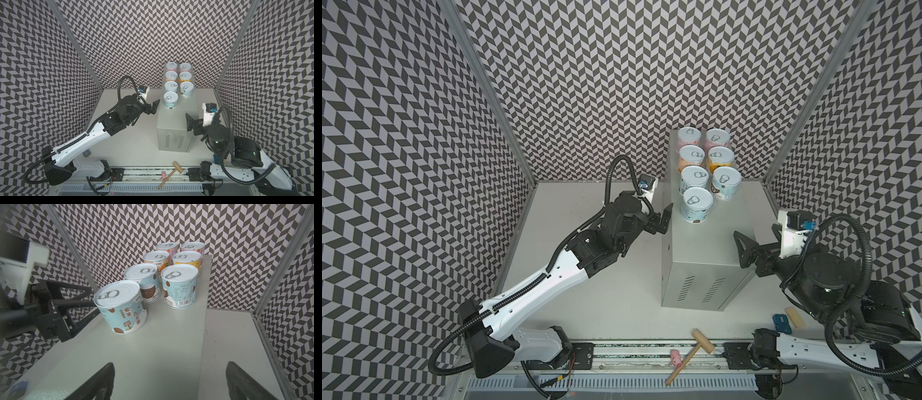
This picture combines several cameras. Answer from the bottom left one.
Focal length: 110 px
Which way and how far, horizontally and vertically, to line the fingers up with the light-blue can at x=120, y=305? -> 69 mm to the left, then 16 mm up
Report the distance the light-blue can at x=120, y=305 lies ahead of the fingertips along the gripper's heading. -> 87 mm
